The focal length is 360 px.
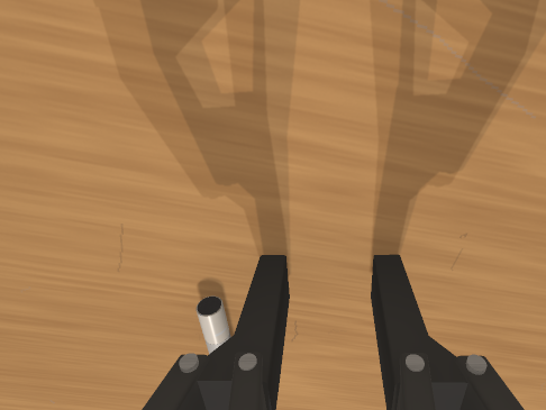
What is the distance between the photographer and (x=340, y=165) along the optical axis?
11.6 cm

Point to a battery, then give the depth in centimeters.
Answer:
[212,321], 14.9 centimeters

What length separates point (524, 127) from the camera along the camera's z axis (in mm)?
102

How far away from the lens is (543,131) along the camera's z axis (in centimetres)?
10.2

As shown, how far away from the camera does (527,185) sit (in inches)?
4.44

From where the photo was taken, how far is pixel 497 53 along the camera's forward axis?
9.2 centimetres

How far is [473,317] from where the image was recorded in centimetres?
14.9

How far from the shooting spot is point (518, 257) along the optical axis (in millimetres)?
130

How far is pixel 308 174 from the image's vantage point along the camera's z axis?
119mm
